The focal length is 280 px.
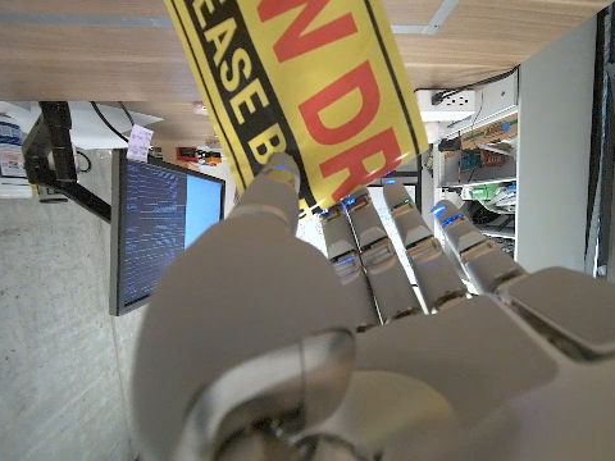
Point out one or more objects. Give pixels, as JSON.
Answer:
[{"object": "sticker", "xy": [308, 90]}]

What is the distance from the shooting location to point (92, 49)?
46.9cm

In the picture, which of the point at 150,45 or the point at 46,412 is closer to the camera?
the point at 150,45

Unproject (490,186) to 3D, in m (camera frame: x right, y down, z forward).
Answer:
(1.278, -0.285, 1.836)

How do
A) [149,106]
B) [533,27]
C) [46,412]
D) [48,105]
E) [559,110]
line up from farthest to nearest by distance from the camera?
[559,110] → [46,412] → [149,106] → [48,105] → [533,27]

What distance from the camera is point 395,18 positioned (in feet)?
1.24

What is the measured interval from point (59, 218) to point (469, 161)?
98.09 inches

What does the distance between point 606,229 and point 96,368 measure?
2811 mm

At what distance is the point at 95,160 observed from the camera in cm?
156.3

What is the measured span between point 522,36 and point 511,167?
165.9 centimetres

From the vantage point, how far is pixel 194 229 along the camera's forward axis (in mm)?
1089

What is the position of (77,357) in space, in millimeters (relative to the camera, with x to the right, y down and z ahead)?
(-1024, 536, 1426)

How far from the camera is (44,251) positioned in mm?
1326

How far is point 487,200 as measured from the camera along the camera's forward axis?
1.86 m

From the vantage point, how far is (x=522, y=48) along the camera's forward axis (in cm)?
44.0

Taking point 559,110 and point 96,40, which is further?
point 559,110

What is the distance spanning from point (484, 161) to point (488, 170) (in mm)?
70

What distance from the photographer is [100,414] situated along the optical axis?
152.1 cm
